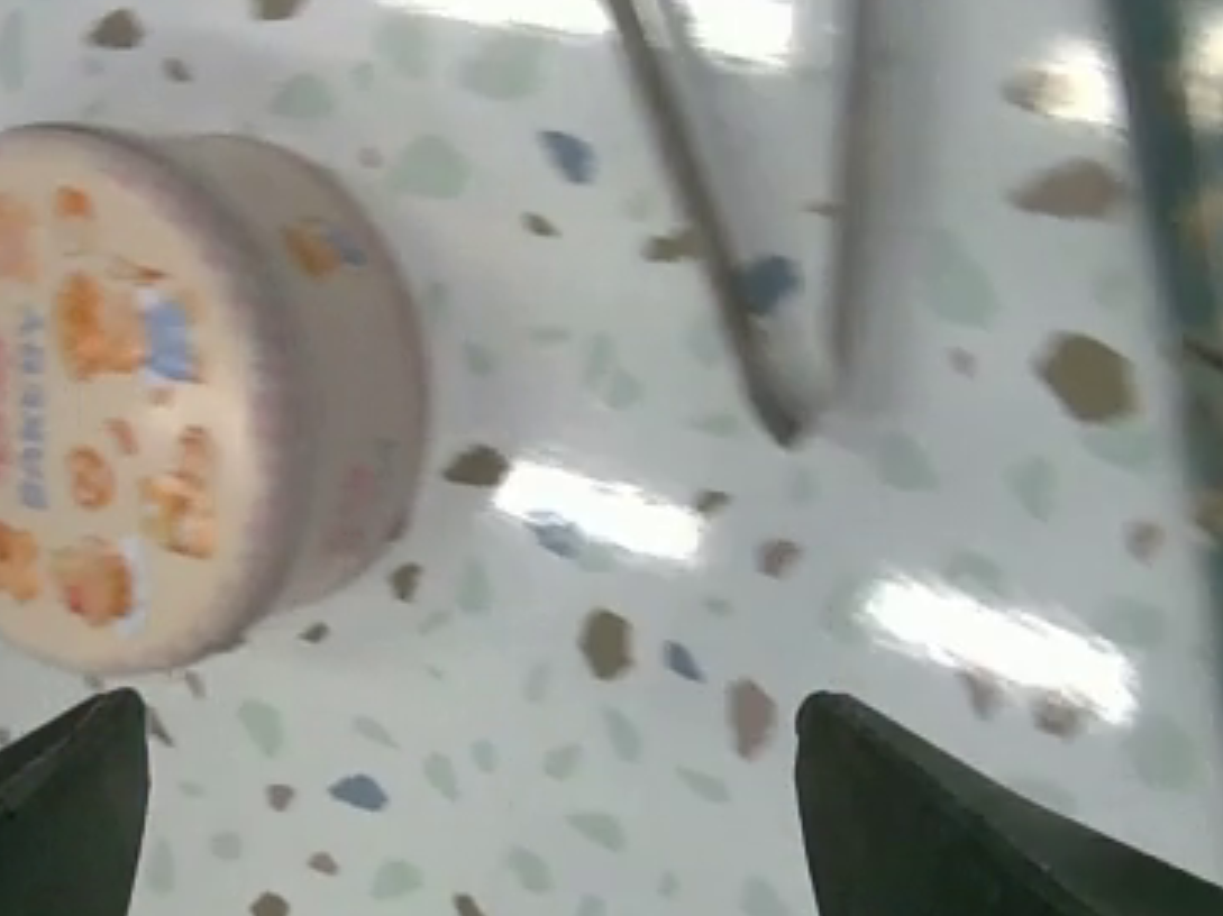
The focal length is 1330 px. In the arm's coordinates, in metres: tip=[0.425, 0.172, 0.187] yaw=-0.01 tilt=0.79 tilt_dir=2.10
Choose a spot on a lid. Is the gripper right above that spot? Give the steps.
Lid: pixel (85, 409)
Spot straight below the gripper: (838, 491)
Offset right in the image: about -0.159 m
Offset up in the image: about 0.018 m
Image right, in the arm's axes = (cos(yaw), sin(yaw)) = (cos(-0.01), sin(-0.01)) = (1.000, -0.010)
Image up, in the arm's axes = (-sin(yaw), cos(yaw)) = (0.010, 1.000)
Move = offset right * image right + offset up * image up = -0.159 * (1.000, -0.010) + 0.018 * (0.010, 1.000) = (-0.159, 0.020) m
New position = tip + move = (0.425, 0.172) + (-0.159, 0.020) = (0.266, 0.192) m
Length of the move = sqrt((-0.159)^2 + 0.020^2) = 0.160 m
Lined up (within 0.02 m)? 0.160 >= 0.02, so no
